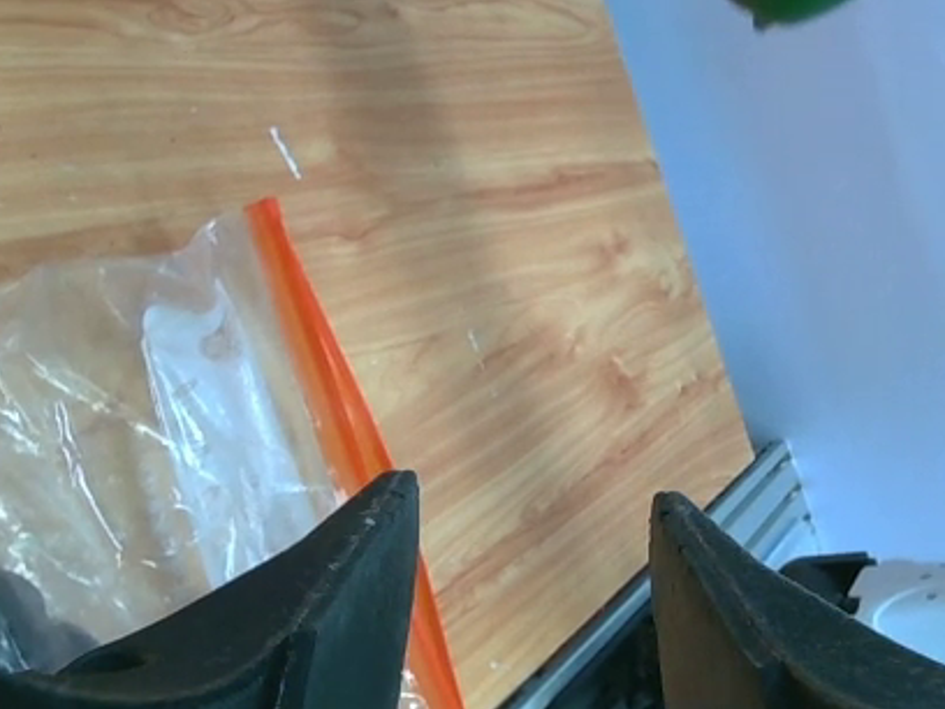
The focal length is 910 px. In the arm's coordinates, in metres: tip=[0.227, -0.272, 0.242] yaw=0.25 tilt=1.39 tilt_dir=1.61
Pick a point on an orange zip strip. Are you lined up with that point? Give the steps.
Orange zip strip: pixel (348, 432)
Where the gripper would land if lowered vertically: (43, 613)
Error right in the picture ≈ 0.067 m
Error up in the picture ≈ 0.069 m
Picture right, in the arm's axes = (cos(yaw), sin(yaw)) = (cos(0.25), sin(0.25)) = (0.969, 0.247)
Picture up, in the arm's axes = (-sin(yaw), cos(yaw)) = (-0.247, 0.969)
Move = error right × picture right + error up × picture up = 0.067 × (0.969, 0.247) + 0.069 × (-0.247, 0.969) = (0.048, 0.083) m
Goal = tip + move = (0.227, -0.272) + (0.048, 0.083) = (0.275, -0.189) m
Distance to move = √(0.048² + 0.083²) = 0.096 m
Lined up (within 0.02 m)? 0.096 ≥ 0.02, so no
